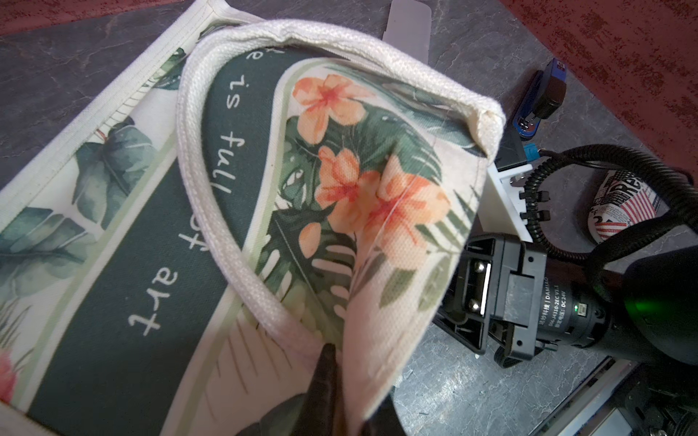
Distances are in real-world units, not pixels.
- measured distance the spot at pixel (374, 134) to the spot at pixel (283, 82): 68 mm
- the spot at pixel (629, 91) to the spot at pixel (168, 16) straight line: 811 mm
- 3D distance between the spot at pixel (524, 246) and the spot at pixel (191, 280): 187 mm
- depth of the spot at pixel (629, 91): 449 mm
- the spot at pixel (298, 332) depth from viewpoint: 98 mm
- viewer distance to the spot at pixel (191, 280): 118 mm
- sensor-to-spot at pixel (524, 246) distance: 150 mm
